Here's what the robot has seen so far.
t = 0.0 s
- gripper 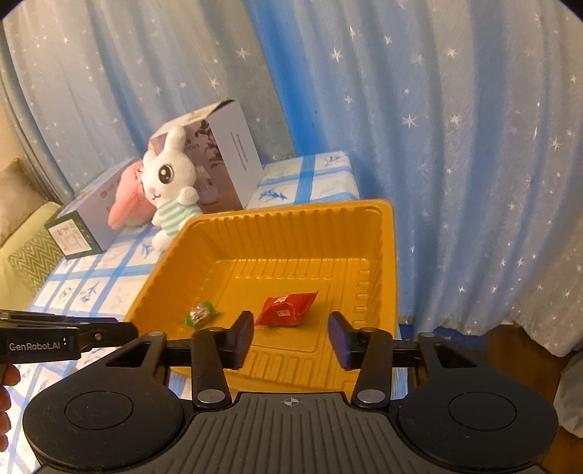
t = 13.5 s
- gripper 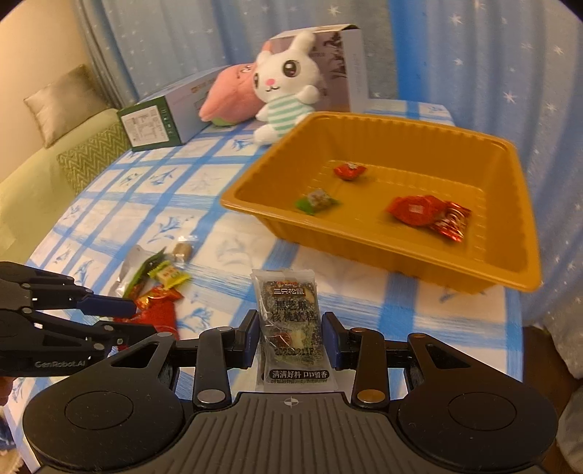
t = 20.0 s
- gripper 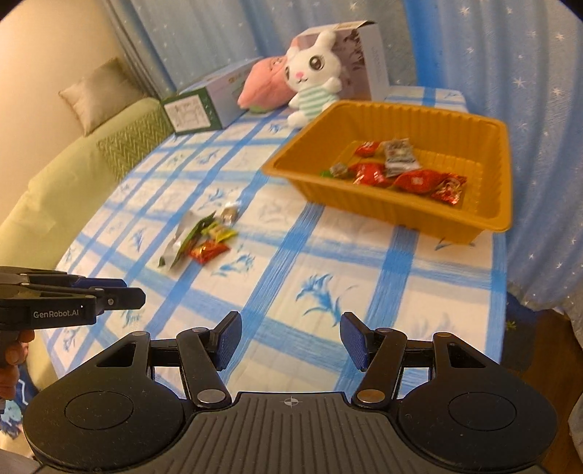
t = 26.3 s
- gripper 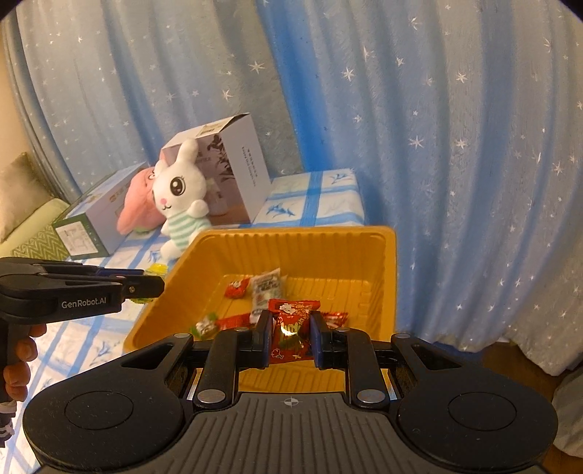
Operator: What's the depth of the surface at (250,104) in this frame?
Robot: ~0.539 metres
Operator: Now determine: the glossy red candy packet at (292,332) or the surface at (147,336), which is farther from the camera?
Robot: the surface at (147,336)
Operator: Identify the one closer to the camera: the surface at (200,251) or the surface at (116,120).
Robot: the surface at (200,251)
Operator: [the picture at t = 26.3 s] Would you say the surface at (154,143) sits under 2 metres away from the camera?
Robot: yes
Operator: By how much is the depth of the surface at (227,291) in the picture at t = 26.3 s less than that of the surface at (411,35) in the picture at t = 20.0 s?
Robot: 0.099 metres
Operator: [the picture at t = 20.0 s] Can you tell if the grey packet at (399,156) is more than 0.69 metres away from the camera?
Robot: no
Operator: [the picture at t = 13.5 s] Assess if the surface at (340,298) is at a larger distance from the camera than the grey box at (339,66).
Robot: no
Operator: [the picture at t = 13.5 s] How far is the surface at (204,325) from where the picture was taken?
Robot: ~0.241 metres
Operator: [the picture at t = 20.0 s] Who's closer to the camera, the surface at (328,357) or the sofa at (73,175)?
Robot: the surface at (328,357)
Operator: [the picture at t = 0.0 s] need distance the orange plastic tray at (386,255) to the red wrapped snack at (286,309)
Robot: ~0.109 metres
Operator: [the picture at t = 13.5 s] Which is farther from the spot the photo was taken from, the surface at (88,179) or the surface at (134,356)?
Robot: the surface at (88,179)
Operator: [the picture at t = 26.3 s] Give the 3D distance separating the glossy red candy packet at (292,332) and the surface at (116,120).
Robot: ~0.960 metres
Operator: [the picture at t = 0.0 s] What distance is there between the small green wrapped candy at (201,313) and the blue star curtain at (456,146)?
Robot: ~0.521 metres
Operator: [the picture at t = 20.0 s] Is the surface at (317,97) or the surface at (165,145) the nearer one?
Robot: the surface at (317,97)
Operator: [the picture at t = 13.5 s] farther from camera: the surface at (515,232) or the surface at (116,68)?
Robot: the surface at (116,68)
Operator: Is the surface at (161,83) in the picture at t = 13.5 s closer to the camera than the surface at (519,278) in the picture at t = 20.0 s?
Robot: no
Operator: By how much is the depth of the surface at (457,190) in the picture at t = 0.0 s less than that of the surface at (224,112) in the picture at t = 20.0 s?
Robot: 0.125 metres
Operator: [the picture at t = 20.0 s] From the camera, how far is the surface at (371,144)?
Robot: ~0.368 metres
